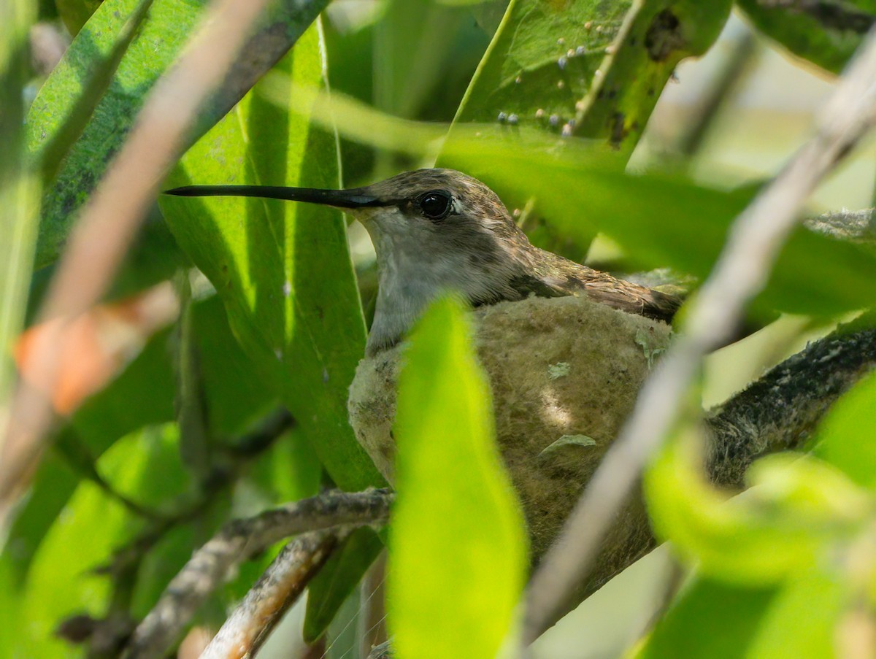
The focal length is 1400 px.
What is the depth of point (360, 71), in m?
0.124
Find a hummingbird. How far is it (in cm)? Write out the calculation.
Pixel: (452, 249)
Edge pixels: (166, 193), (677, 309)
Span in the image = sqrt((677 - 166)^2 + (309 - 193)^2) = 524 px
Actual span ≈ 4.3 cm
Depth = focal length * actual span / span in the image = 1400 * 4.3 / 524 = 11.5 cm
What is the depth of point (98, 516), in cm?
12.5
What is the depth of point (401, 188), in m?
0.113
